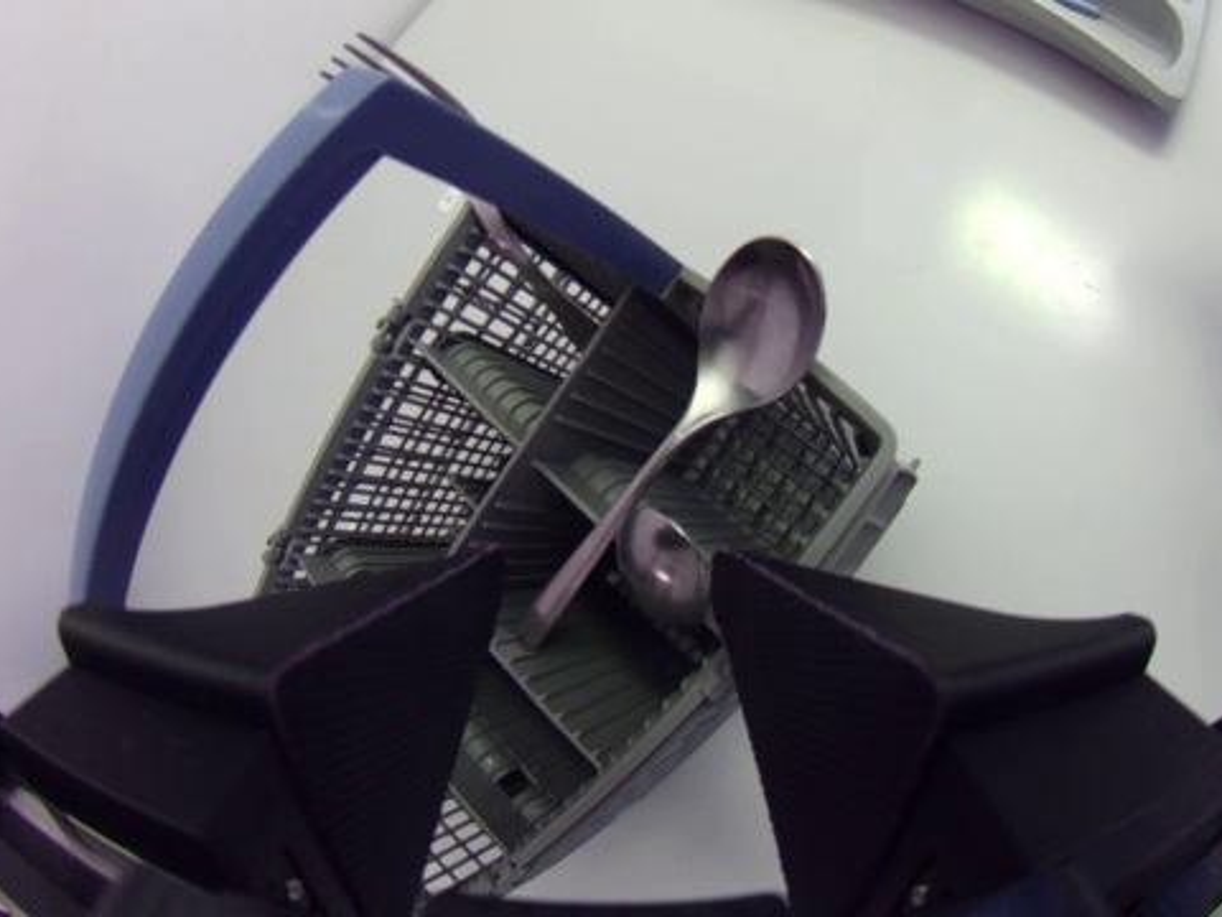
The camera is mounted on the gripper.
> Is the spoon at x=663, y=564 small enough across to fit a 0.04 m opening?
Yes.
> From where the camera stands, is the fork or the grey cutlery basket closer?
The grey cutlery basket.
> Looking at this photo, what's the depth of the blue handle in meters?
0.064 m.
